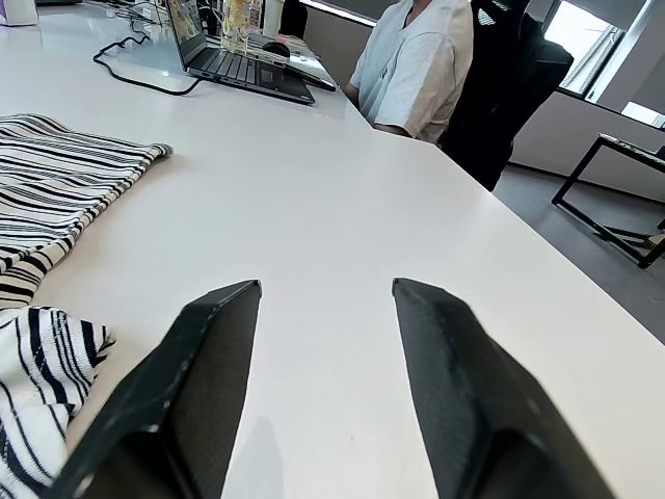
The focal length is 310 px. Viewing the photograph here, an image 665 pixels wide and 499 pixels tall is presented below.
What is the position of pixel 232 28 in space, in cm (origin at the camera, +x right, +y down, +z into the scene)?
(-26.4, -64.3, 84.8)

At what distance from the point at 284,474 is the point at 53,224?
0.206 m

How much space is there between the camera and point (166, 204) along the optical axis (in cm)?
25.4

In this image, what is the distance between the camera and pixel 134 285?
184 mm

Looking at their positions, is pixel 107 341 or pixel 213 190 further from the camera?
pixel 213 190

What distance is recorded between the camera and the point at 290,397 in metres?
0.156

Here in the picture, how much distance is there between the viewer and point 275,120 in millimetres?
498

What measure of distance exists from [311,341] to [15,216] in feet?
0.659

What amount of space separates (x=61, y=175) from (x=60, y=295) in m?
0.133

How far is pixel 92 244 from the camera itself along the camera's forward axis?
0.199 meters

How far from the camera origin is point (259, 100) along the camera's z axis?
22.00 inches

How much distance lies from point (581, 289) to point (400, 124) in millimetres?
515

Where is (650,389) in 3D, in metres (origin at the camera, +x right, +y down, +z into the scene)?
(0.252, 0.095, 0.243)

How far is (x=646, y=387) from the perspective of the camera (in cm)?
24.3

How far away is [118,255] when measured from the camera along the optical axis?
0.653 feet

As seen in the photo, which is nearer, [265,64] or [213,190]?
[213,190]

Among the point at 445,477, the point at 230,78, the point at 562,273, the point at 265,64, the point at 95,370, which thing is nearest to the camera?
the point at 445,477

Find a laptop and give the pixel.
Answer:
(244,63)
